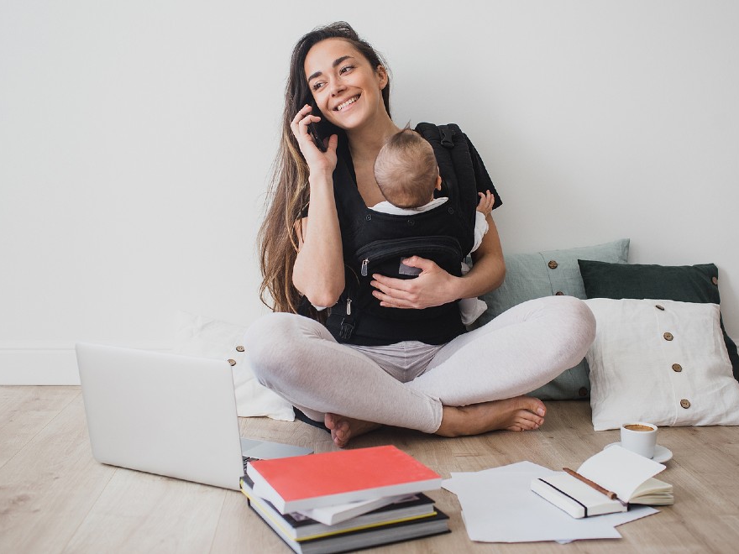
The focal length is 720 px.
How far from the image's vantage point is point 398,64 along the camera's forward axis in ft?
7.67

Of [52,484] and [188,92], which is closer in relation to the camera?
[52,484]

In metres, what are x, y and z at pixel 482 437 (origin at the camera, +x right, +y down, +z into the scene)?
(0.29, 0.41, 1.84)

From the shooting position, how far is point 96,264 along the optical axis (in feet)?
7.89

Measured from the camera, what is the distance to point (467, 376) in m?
1.80

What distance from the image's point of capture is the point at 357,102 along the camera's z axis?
1979 millimetres

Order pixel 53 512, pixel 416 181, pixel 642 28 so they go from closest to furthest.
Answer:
pixel 53 512 → pixel 416 181 → pixel 642 28

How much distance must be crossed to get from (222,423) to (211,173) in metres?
1.16

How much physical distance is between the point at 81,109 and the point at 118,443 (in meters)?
1.22

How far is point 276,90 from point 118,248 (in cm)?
73

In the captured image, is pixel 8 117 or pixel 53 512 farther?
pixel 8 117

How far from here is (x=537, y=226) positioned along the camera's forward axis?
242 centimetres

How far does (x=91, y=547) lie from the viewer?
1246mm

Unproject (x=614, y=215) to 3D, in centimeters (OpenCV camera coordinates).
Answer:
(84, -21, 242)

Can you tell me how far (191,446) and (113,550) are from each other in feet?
0.94

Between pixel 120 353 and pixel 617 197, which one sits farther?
pixel 617 197

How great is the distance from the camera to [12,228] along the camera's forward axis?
241 centimetres

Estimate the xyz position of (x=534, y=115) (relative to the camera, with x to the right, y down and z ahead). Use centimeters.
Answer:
(55, -54, 238)

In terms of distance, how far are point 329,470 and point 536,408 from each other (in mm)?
791

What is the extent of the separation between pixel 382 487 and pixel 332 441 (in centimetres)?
68

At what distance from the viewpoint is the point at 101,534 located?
130 cm

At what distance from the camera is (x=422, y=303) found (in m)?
1.88

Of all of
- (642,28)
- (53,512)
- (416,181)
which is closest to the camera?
(53,512)
